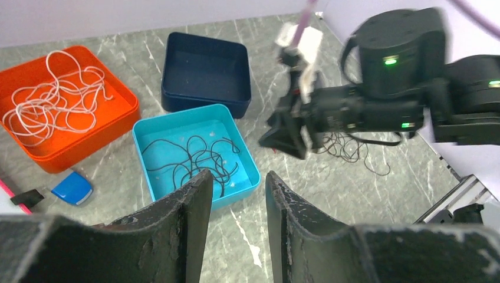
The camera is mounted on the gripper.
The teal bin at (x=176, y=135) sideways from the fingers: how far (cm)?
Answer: Left 14 centimeters
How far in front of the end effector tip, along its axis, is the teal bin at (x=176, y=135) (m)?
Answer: 0.25 meters
